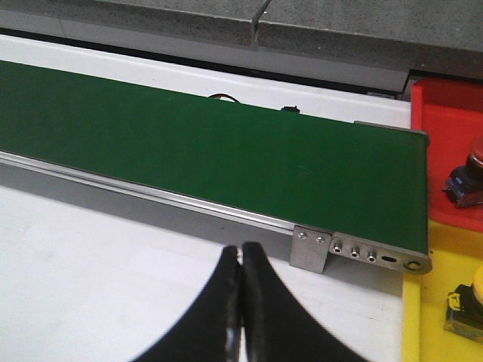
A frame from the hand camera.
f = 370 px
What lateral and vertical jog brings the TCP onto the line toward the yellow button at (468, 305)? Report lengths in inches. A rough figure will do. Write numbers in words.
Right by seven inches, then down by five inches.
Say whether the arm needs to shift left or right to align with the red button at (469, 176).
Right.
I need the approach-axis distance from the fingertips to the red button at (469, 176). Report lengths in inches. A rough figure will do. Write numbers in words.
Ten inches.
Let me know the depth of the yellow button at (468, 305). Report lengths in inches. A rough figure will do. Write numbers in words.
Twelve inches.
